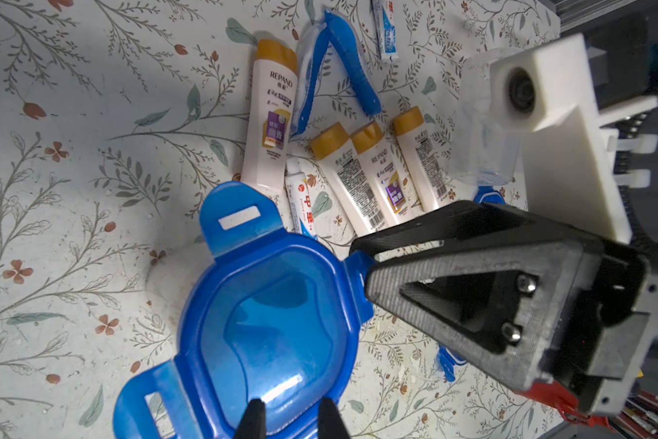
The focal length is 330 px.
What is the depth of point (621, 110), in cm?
12.4
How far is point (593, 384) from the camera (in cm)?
11.8
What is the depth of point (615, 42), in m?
0.119
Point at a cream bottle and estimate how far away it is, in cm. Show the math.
Pixel: (332, 146)
Endpoints: (332, 189), (364, 173)
Apparent size = √((364 - 332)² + (189 - 173)²) = 36 px
True size ≈ 3.5 cm
Depth = focal length × true size / apparent size = 330 × 3.5 / 36 = 32.1 cm
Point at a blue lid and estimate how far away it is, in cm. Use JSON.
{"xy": [276, 312], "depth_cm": 12.9}
